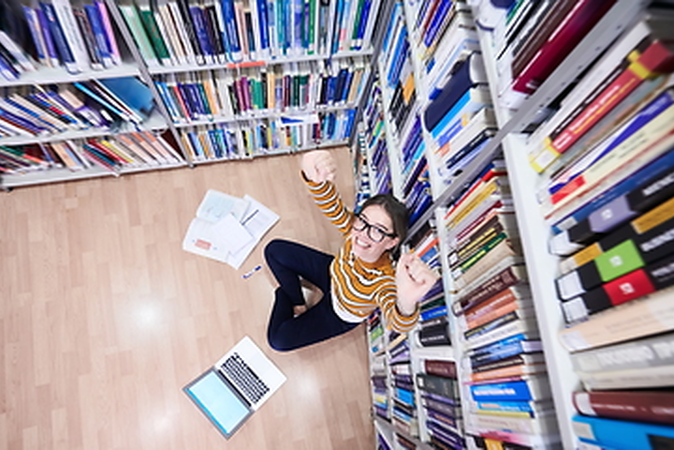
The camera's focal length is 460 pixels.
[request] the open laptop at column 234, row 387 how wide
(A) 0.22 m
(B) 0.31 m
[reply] (B)
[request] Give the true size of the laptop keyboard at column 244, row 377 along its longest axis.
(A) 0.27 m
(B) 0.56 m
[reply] (A)
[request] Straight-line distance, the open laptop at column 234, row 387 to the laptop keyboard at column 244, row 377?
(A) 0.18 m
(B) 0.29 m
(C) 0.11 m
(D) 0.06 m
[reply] (D)
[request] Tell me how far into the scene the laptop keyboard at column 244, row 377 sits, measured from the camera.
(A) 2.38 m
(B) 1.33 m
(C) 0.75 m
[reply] (A)
